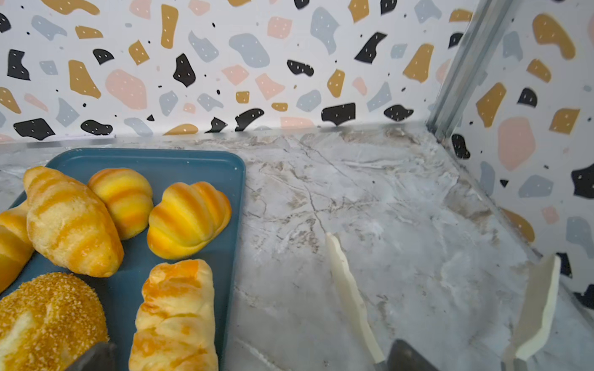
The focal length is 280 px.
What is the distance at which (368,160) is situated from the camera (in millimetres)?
413

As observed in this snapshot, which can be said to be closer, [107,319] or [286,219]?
[107,319]

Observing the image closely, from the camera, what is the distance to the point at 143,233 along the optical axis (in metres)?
0.281

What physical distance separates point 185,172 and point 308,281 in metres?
0.206

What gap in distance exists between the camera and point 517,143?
41.6cm

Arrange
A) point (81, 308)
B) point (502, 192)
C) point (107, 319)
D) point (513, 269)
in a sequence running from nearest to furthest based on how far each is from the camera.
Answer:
point (81, 308) → point (107, 319) → point (513, 269) → point (502, 192)

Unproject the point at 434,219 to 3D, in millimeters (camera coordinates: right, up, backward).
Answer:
(150, -36, -349)

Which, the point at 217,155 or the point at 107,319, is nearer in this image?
the point at 107,319

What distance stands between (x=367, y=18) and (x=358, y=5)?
0.021 meters

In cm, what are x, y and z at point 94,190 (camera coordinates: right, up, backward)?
(-20.3, -0.5, -25.4)

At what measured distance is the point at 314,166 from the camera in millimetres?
395

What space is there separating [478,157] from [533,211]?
0.342ft

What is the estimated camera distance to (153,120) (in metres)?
0.433

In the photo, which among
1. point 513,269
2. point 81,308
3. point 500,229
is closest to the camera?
point 81,308

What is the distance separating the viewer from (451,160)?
434 millimetres

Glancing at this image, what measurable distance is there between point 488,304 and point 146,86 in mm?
476

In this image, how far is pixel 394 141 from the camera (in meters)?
0.449

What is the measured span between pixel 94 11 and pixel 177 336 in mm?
381

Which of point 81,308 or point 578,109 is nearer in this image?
point 81,308

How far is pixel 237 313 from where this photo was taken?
9.64 inches

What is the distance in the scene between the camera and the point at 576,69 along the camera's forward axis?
0.353 metres

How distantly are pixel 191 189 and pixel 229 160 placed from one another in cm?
11.4

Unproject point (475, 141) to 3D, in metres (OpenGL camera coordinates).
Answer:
(0.260, 0.061, -0.479)
